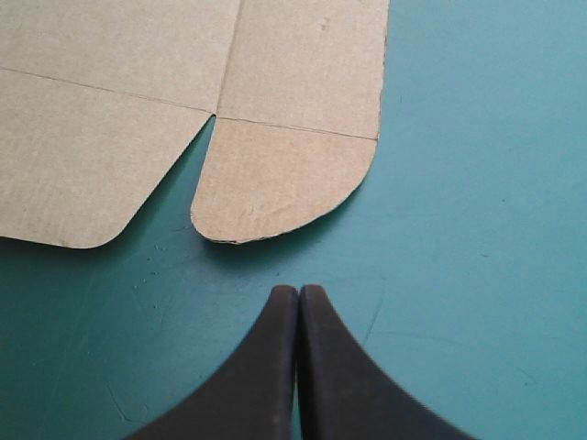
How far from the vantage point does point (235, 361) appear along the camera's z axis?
8.2 centimetres

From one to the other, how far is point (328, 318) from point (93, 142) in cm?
19.3

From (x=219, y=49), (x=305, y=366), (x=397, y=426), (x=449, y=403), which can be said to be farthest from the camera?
(x=219, y=49)

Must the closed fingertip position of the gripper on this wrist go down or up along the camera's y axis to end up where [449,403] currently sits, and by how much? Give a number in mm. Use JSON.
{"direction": "down", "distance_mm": 57}

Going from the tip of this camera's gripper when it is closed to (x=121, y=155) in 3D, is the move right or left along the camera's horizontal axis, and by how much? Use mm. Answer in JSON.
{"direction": "left", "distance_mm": 92}

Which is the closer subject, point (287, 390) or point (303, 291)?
point (287, 390)

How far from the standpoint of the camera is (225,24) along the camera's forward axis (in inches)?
11.09

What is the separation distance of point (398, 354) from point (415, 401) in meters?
0.143

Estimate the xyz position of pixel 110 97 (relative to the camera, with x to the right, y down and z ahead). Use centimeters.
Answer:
(-10.1, -5.6, 25.4)

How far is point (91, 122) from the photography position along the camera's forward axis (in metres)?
0.247

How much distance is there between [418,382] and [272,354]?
0.465ft

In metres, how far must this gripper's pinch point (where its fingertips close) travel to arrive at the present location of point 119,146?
0.164

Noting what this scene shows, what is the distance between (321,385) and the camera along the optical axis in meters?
0.074

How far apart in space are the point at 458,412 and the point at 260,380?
0.157 metres

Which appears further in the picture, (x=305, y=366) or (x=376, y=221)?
(x=376, y=221)

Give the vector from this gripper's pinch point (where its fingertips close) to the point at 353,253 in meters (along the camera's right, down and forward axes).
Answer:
(0.029, -0.005, 0.103)

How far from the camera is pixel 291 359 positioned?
86 millimetres

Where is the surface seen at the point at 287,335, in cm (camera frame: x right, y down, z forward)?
(-0.1, 2.8, 9.2)

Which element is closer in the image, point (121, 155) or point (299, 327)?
point (299, 327)

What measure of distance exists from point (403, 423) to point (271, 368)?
25 millimetres

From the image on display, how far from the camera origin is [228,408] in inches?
2.61

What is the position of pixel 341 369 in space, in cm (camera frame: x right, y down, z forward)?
(0.9, 3.0, 7.9)

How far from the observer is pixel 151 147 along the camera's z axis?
24.2cm

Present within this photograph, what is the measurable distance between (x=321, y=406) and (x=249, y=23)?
0.258 meters

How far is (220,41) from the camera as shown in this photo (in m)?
0.275

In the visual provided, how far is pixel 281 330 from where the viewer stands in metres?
0.093

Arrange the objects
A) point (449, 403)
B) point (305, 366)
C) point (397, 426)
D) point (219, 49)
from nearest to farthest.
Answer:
1. point (397, 426)
2. point (305, 366)
3. point (449, 403)
4. point (219, 49)
